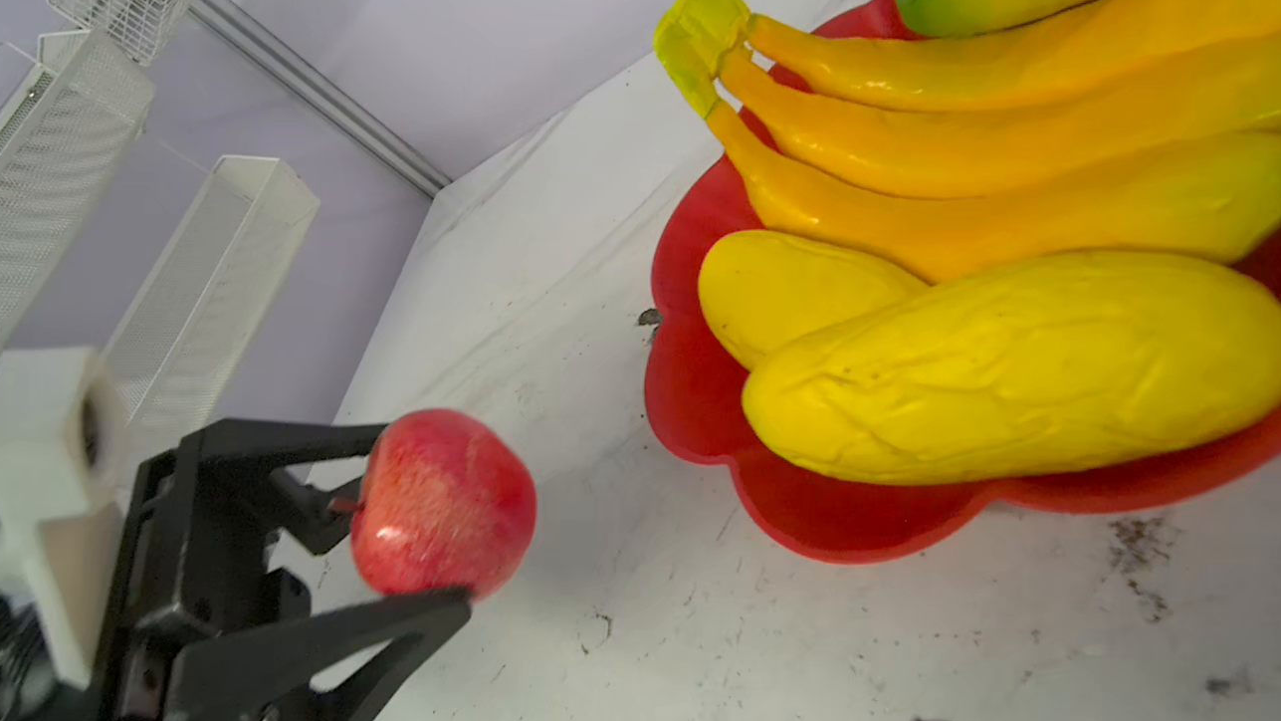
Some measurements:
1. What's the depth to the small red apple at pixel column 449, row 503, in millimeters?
That's 200 mm.
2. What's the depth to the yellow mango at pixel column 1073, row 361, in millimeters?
That's 148 mm.
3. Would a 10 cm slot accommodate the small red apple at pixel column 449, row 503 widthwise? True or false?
True.
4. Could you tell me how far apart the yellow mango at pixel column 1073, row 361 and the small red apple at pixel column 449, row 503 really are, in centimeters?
Estimated: 16.1 cm.
